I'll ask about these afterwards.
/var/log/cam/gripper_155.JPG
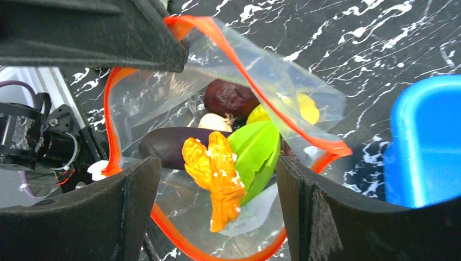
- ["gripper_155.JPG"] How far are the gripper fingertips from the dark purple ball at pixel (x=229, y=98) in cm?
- 17.4 cm
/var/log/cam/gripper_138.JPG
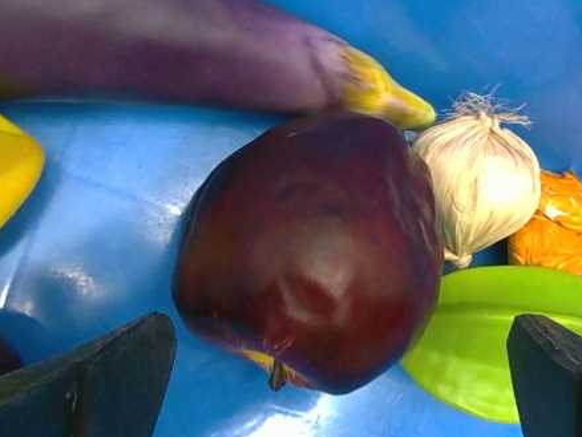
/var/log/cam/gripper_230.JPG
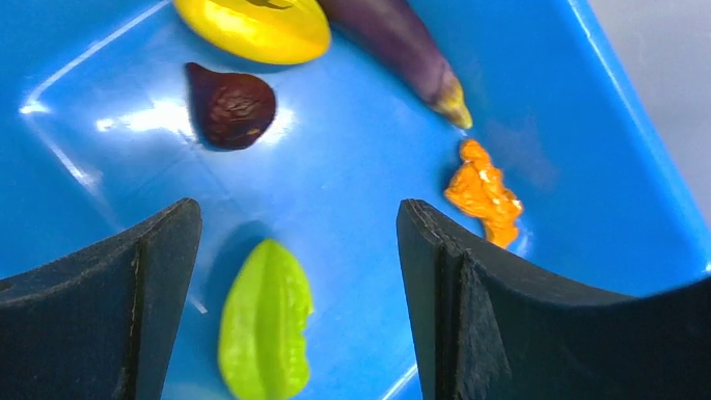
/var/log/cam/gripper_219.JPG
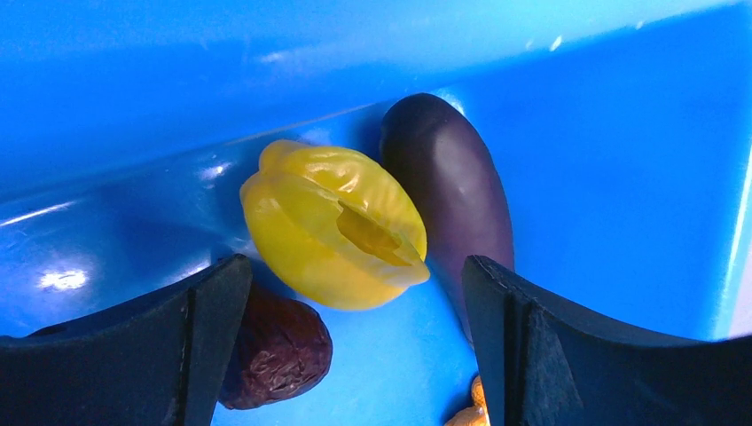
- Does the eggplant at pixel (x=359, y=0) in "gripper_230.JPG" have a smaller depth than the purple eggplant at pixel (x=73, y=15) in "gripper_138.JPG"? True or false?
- false
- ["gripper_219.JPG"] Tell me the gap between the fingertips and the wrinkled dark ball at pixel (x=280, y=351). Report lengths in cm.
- 4.5 cm
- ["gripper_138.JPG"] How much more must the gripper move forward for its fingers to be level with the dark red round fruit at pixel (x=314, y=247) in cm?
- 0.8 cm
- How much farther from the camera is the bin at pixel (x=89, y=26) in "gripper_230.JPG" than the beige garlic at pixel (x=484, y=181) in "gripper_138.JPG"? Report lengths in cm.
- 7.4 cm
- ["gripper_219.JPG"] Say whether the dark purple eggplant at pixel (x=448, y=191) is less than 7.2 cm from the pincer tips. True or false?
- true
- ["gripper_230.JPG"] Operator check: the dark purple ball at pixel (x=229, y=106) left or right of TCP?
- left
